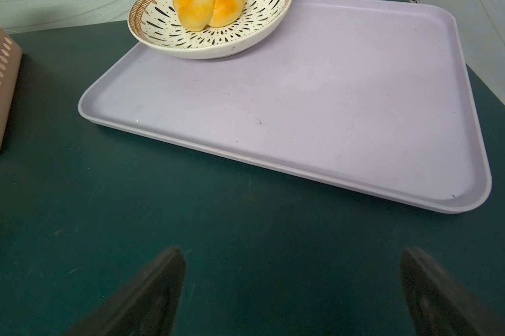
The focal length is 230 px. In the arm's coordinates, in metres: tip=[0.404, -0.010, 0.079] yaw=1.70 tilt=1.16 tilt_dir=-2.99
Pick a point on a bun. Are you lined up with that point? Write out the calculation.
Bun: pixel (209, 1)
Where the gripper would land if lowered vertically: (295, 292)
Offset right in the image ≈ -0.105 m
Offset up in the image ≈ 0.289 m
Image right, in the arm's axes = (cos(yaw), sin(yaw)) = (cos(1.70), sin(1.70)) = (-0.129, 0.992)
Image up, in the arm's axes = (-sin(yaw), cos(yaw)) = (-0.992, -0.129)
Move = offset right × image right + offset up × image up = -0.105 × (-0.129, 0.992) + 0.289 × (-0.992, -0.129) = (-0.273, -0.141) m
Target = tip + move = (0.404, -0.010) + (-0.273, -0.141) = (0.131, -0.151) m
Length of the move = √((-0.273)² + (-0.141)²) = 0.307 m
Lined up (within 0.02 m)? 0.307 ≥ 0.02, so no
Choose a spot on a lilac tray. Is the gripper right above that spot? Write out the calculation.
Lilac tray: pixel (341, 104)
Where the gripper would land if lowered vertically: (295, 292)
Offset right in the image ≈ 0.053 m
Offset up in the image ≈ 0.158 m
Image right, in the arm's axes = (cos(yaw), sin(yaw)) = (cos(1.70), sin(1.70)) = (-0.129, 0.992)
Image up, in the arm's axes = (-sin(yaw), cos(yaw)) = (-0.992, -0.129)
Move = offset right × image right + offset up × image up = 0.053 × (-0.129, 0.992) + 0.158 × (-0.992, -0.129) = (-0.164, 0.032) m
Target = tip + move = (0.404, -0.010) + (-0.164, 0.032) = (0.240, 0.022) m
Length of the move = √((-0.164)² + 0.032²) = 0.167 m
Lined up (within 0.02 m)? 0.167 ≥ 0.02, so no
